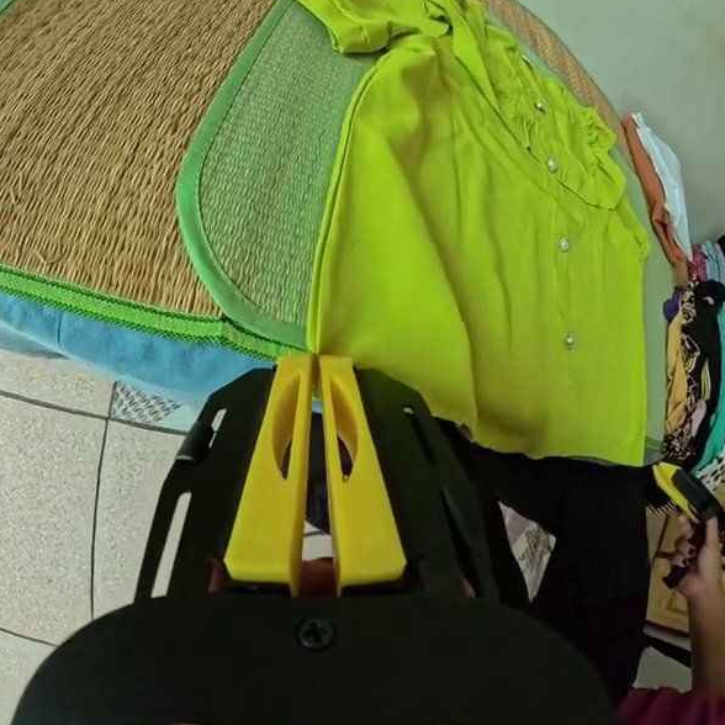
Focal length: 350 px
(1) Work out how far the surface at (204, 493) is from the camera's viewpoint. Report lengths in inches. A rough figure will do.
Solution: 3 in.
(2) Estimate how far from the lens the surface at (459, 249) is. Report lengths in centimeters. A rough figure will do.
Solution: 35 cm.
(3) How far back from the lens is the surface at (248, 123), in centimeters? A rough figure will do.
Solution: 23 cm.
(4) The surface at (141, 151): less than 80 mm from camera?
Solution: No.
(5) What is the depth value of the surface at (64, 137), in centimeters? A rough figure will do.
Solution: 15 cm.
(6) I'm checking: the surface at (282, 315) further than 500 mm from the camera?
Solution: No.
